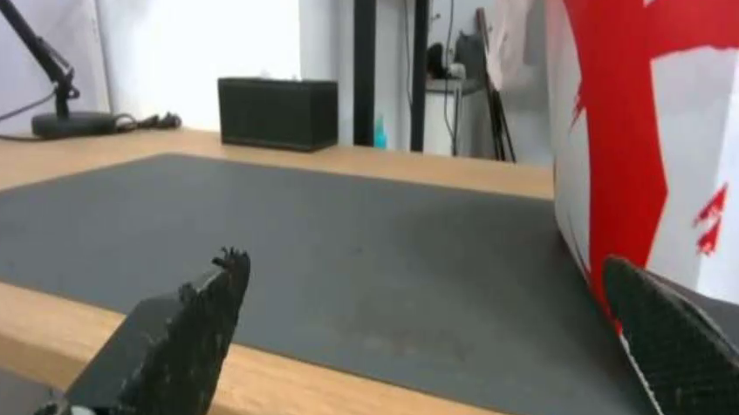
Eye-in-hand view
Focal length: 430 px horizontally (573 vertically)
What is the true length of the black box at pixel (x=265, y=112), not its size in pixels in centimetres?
22.8cm

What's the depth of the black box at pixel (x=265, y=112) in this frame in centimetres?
80.4cm

